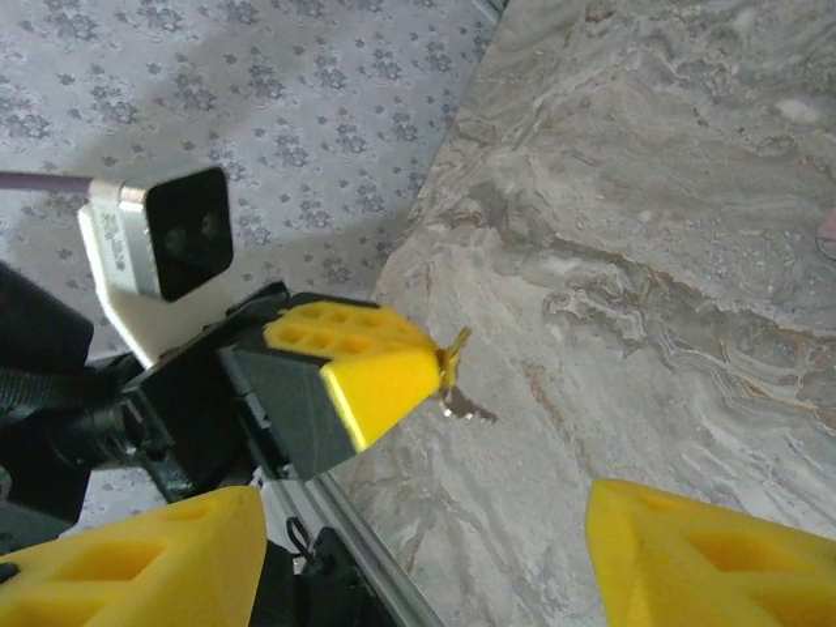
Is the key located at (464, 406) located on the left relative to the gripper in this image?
No
